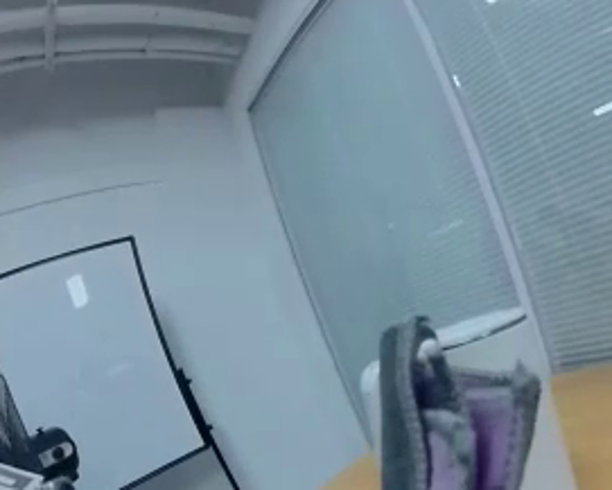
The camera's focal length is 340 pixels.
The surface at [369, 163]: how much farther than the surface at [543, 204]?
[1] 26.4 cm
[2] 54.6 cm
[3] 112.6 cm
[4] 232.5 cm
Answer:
2
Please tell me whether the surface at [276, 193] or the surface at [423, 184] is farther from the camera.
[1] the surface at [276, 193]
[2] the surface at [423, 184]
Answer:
1
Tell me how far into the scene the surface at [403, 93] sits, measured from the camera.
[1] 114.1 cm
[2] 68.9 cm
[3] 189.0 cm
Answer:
1
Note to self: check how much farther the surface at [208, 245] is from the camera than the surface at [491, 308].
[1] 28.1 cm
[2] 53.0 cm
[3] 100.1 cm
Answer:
3
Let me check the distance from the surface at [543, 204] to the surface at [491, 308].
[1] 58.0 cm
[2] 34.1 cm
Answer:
2
